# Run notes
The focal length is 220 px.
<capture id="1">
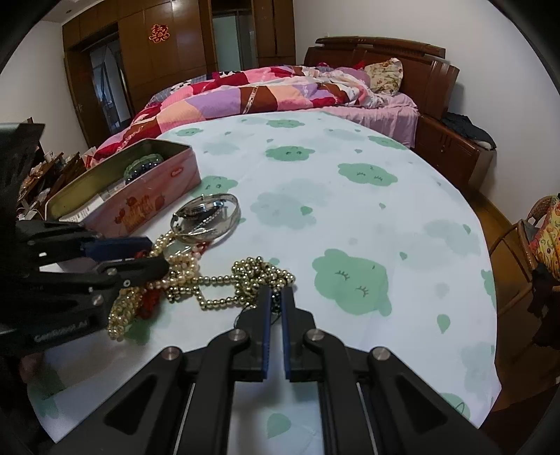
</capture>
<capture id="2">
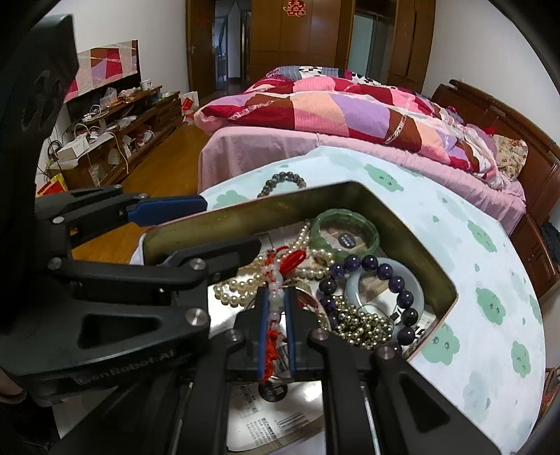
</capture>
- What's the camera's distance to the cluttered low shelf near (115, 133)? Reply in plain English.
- Depth: 104.0 centimeters.
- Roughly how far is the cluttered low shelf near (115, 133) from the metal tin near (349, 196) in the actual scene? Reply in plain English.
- About 158.9 centimeters.
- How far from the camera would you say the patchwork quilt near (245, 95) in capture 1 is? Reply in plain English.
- It's roughly 85.5 centimeters from the lens.
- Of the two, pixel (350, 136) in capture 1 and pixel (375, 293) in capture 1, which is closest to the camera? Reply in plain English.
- Pixel (375, 293) in capture 1, I think.
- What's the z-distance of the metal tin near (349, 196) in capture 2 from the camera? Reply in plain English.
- Maybe 20.3 centimeters.
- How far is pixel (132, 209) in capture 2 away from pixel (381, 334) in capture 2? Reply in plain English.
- Estimated: 17.9 centimeters.
